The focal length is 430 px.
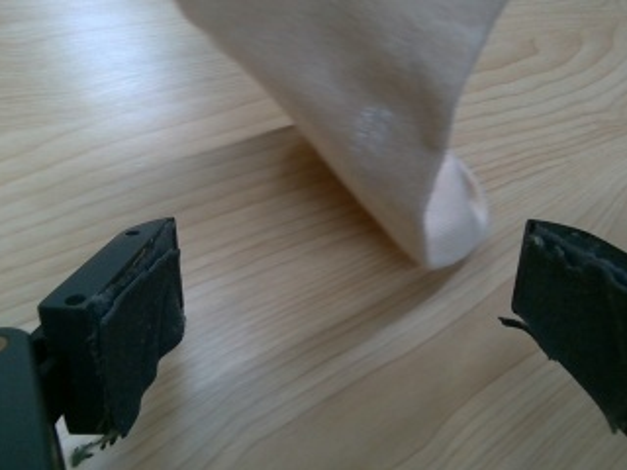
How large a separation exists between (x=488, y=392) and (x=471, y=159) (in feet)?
0.332

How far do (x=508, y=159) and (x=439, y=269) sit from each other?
7.9 cm

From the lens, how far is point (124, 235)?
0.274ft

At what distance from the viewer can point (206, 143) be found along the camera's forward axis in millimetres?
154

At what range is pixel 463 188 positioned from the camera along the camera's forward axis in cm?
16.7

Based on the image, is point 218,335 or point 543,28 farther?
point 543,28

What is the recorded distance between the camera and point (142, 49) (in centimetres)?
17.5

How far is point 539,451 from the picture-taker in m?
0.118

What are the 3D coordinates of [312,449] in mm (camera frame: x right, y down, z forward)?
(0, 53, 104)

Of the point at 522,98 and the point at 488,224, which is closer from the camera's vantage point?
the point at 488,224

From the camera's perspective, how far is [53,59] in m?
0.159

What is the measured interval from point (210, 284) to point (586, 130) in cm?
21.2

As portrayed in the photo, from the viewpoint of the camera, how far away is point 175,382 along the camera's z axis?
0.346 ft

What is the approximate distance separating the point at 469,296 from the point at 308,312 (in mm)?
56

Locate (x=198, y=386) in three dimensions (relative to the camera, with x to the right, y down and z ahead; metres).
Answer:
(-0.029, 0.038, 0.106)

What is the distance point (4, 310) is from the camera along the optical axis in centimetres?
10.5

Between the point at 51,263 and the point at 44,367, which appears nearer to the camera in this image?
the point at 44,367
